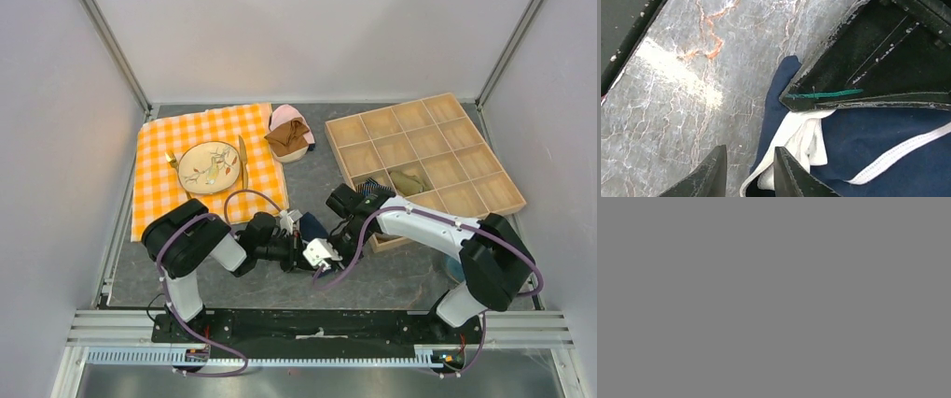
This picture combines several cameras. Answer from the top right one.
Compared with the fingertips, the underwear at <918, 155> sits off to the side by 10.4 centimeters right.
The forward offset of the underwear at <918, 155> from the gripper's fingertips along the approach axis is 2.5 centimeters.
